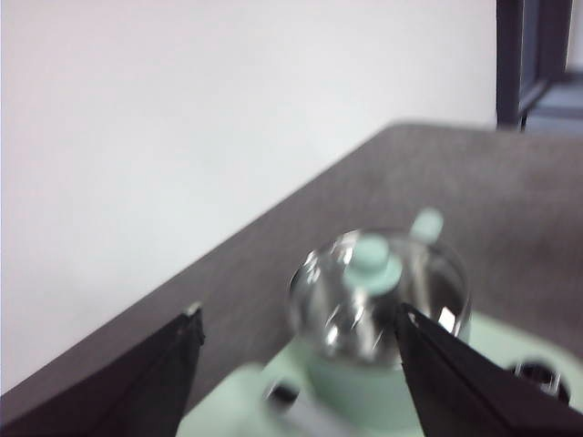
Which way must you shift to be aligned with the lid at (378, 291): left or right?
The answer is right.
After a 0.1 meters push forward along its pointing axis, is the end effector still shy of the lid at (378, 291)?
Yep.
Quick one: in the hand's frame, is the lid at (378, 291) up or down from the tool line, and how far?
It's 0.111 meters down.
